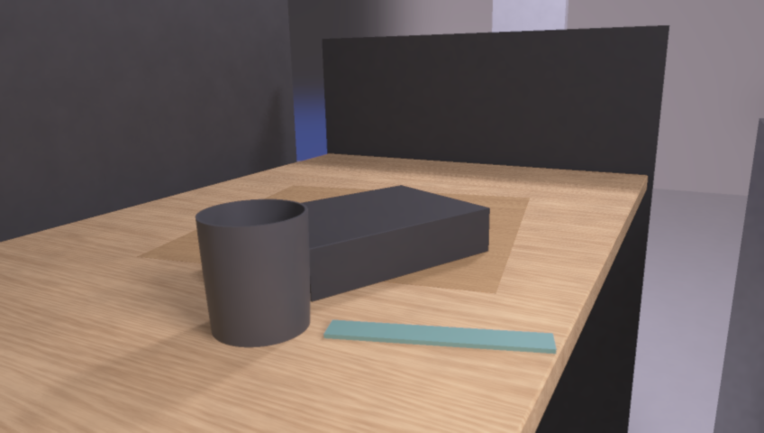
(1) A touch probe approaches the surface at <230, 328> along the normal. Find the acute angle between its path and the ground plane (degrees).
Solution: 2°
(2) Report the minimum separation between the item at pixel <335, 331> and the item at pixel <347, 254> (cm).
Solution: 5.4cm
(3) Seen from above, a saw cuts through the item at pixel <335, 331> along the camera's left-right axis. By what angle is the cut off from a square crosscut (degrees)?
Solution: 79°
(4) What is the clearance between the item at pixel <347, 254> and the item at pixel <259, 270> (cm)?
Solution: 1.5cm
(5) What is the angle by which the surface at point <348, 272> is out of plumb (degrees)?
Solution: 0°
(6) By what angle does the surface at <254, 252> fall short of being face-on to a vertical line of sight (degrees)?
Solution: 89°
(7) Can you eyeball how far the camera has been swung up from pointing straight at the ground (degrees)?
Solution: 75°
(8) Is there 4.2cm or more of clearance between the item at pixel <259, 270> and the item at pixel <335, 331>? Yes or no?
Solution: No
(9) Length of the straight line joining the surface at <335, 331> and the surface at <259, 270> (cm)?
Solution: 8.9cm
